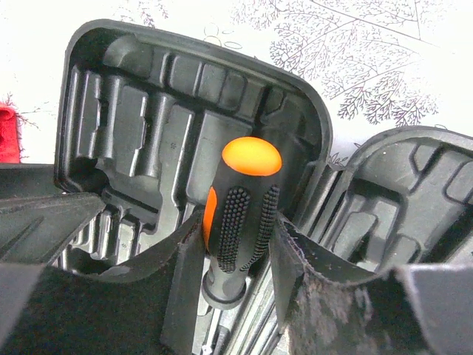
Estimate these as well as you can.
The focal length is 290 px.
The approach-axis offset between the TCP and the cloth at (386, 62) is 48 mm.
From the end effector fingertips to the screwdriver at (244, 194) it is 38 mm.
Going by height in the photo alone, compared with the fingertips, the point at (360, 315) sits lower.
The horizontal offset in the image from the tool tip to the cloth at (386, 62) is 70 mm to the right.
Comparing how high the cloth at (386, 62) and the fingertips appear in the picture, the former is higher.
